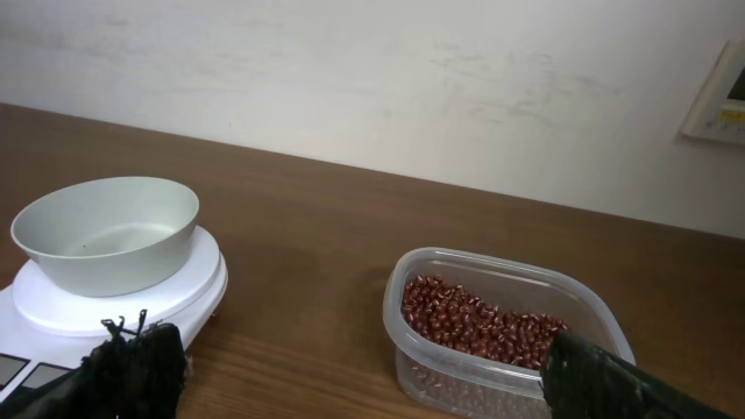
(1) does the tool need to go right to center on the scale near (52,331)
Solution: No.
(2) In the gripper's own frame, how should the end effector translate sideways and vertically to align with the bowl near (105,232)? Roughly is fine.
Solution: 23 centimeters to the left / 8 centimeters down.
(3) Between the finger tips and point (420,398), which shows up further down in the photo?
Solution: Point (420,398).
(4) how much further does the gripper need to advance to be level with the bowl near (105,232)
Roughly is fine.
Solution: 22 centimeters.
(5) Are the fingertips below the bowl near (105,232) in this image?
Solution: Yes.
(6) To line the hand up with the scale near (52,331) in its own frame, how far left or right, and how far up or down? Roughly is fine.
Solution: 21 centimeters to the left / 11 centimeters down.
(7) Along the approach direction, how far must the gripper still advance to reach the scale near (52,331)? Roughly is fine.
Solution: 12 centimeters.
